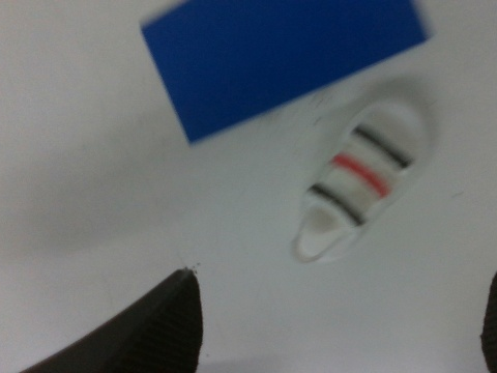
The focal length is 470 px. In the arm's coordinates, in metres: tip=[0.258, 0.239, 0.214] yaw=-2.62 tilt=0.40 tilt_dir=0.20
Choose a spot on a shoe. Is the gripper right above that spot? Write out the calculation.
Shoe: at (361, 178)
Going straight down, the gripper lands at: (442, 173)
Gap right in the image ≈ -0.038 m
Gap up in the image ≈ 0.001 m
Image right, in the arm's axes = (cos(yaw), sin(yaw)) = (cos(-2.62), sin(-2.62)) = (-0.867, -0.498)
Image up, in the arm's axes = (-sin(yaw), cos(yaw)) = (0.498, -0.867)
Move = gap right × image right + gap up × image up = -0.038 × (-0.867, -0.498) + 0.001 × (0.498, -0.867) = (0.033, 0.018) m
Target = tip + move = (0.258, 0.239) + (0.033, 0.018) = (0.291, 0.257) m
Distance to move = √(0.033² + 0.018²) = 0.038 m
Lined up (within 0.02 m)? 0.038 ≥ 0.02, so no
